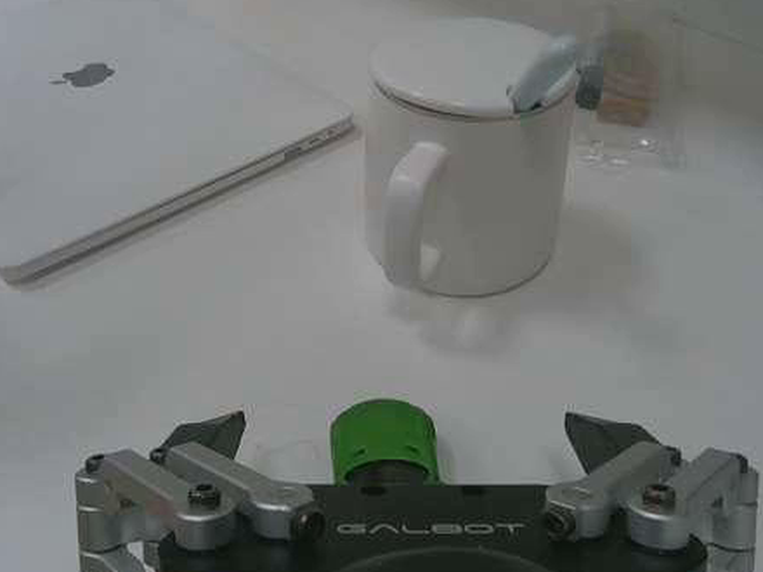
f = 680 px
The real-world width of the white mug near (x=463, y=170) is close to 8 cm.
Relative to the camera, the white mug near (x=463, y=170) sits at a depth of 26 cm.
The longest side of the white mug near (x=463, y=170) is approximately 12 cm.
